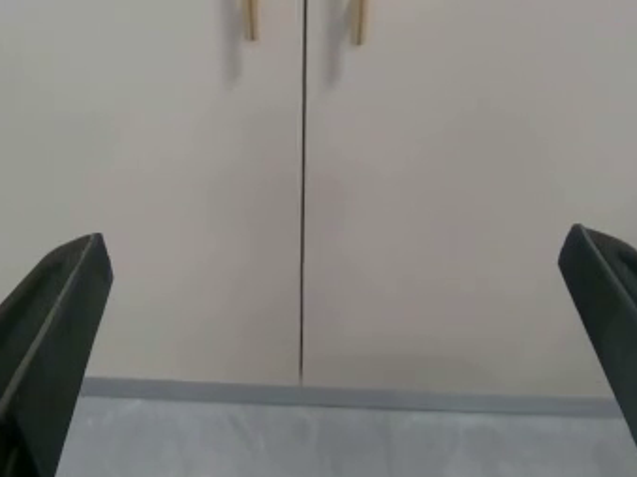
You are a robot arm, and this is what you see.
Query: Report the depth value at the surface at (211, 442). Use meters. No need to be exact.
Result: It's 0.78 meters away.
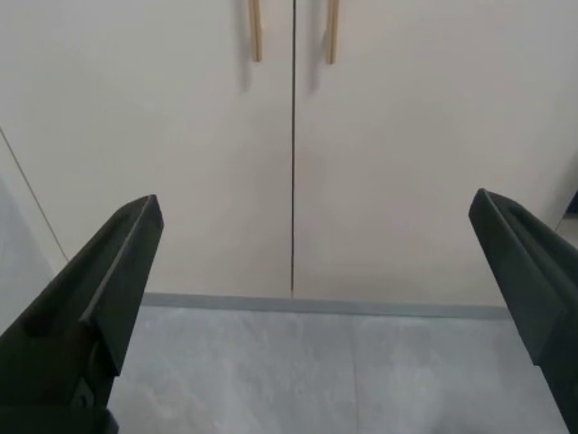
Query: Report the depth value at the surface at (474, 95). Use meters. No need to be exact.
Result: It's 0.47 meters away.
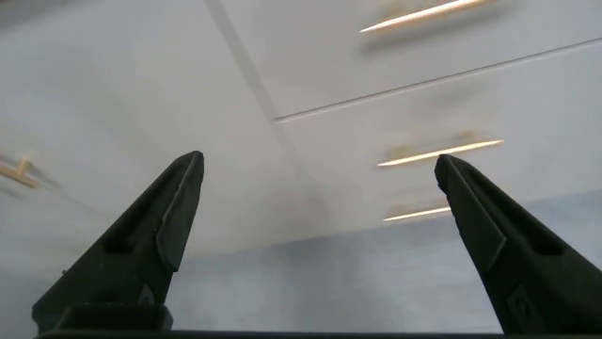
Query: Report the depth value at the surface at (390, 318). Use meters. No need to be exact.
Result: It's 0.70 meters away.
